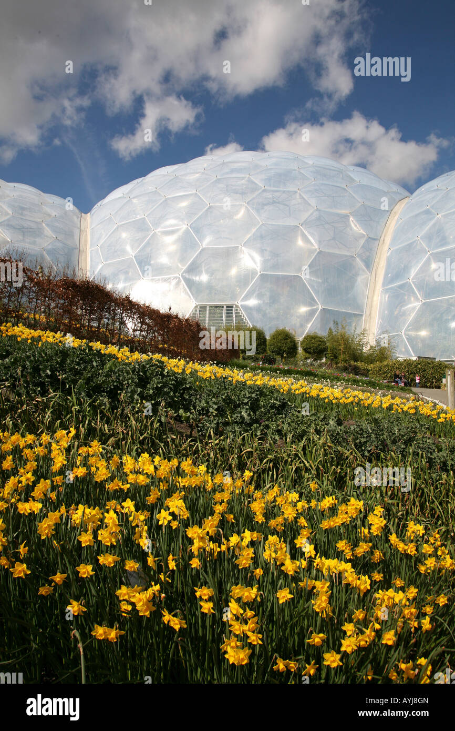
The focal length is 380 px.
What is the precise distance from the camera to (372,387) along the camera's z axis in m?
13.7

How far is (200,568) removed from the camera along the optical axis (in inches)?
62.4

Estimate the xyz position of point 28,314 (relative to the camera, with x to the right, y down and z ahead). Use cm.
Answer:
(-495, -126, 954)

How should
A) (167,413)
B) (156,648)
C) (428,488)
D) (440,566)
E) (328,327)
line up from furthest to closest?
1. (328,327)
2. (167,413)
3. (428,488)
4. (440,566)
5. (156,648)

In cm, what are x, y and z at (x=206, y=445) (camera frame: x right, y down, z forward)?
(-22, 83, 401)

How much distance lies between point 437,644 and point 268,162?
2932cm

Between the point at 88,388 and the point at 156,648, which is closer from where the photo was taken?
the point at 156,648

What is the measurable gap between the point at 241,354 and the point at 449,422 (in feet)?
45.2

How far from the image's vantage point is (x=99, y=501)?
2291 mm

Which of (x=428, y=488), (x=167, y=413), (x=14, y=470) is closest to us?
(x=14, y=470)

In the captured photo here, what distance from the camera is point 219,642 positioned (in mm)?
1414

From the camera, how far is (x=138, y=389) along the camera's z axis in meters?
4.50

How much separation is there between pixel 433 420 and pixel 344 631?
212 inches

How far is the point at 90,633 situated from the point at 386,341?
23674mm

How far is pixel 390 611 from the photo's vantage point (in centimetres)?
144

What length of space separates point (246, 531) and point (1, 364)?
13.7ft

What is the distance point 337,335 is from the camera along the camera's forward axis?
21406 millimetres

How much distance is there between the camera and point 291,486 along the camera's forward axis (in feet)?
10.8

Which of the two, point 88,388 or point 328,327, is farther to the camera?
point 328,327

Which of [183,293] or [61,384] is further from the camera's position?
[183,293]

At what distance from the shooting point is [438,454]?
385 centimetres

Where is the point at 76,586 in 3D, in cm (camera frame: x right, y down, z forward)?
(-59, 86, 149)

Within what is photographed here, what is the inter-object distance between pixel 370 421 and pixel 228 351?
12955 millimetres
